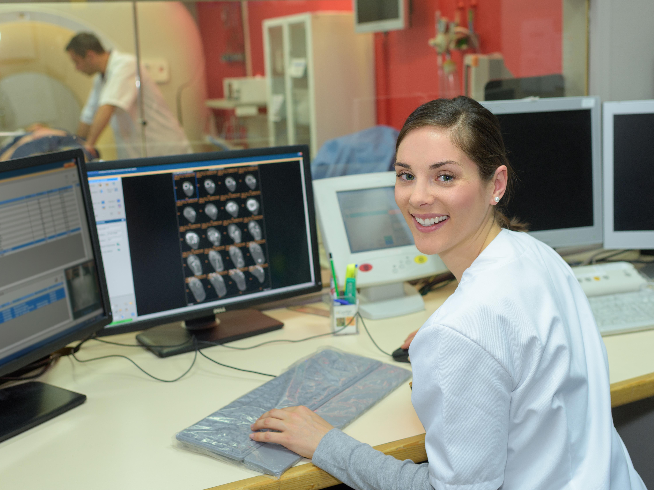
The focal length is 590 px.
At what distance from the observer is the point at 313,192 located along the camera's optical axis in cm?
148

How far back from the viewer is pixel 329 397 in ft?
3.53

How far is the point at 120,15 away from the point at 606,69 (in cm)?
299

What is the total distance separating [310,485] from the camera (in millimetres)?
893

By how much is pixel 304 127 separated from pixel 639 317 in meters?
2.75

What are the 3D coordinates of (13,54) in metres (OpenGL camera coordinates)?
(-1.64, 1.00, -3.09)

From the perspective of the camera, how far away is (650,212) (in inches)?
64.6

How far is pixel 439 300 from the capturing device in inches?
63.7

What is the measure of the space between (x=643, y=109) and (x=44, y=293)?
154 centimetres

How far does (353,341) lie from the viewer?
1363 mm

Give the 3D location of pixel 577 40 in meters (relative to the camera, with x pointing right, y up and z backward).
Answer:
(0.88, 0.72, -2.11)

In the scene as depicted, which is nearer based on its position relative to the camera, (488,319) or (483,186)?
(488,319)

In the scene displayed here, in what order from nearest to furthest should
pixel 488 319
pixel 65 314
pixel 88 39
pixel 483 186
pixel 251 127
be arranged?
1. pixel 488 319
2. pixel 483 186
3. pixel 65 314
4. pixel 88 39
5. pixel 251 127

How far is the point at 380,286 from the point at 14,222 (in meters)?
0.87

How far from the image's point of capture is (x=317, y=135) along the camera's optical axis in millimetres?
3720

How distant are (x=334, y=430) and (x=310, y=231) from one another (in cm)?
64

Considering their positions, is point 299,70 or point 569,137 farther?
point 299,70

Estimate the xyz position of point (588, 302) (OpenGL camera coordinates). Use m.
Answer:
(0.42, -0.09, -0.96)

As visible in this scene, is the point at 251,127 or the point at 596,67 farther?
the point at 251,127

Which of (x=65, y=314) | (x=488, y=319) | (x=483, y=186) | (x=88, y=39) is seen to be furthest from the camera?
(x=88, y=39)

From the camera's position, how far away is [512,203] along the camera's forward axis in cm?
159

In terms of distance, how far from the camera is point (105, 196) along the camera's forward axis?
1253 mm

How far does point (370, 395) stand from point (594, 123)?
1.03 m
